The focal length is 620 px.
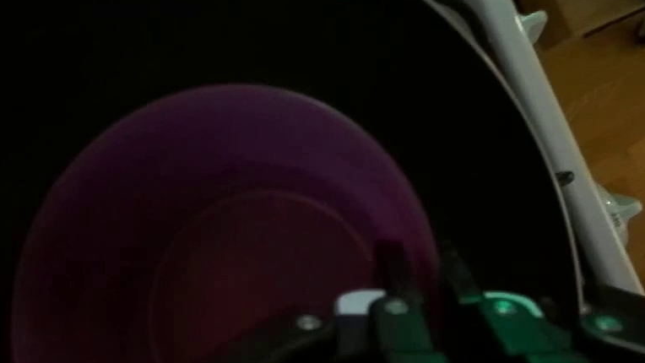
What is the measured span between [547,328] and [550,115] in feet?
0.78

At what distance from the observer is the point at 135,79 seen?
8.56 inches

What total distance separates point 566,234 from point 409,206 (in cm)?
11.5

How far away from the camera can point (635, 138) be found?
164.3 centimetres

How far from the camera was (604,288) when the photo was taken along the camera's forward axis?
26.9 centimetres

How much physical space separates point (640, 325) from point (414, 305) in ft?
0.14

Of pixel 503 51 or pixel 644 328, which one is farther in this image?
pixel 503 51

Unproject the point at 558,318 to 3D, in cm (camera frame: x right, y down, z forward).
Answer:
(9.5, 5.5, 25.0)

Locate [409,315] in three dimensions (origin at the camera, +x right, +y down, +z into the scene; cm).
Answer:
(1.8, 2.7, 12.5)

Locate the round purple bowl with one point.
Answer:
(229, 230)

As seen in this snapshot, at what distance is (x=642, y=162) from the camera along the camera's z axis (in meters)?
1.64

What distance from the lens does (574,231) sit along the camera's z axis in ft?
1.10

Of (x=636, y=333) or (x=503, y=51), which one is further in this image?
(x=503, y=51)

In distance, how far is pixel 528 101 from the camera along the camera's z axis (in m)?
0.34

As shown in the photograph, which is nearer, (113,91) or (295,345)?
(295,345)

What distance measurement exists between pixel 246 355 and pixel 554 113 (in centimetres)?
27.7

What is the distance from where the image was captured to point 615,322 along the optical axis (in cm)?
12.1

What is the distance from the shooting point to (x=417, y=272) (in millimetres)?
164
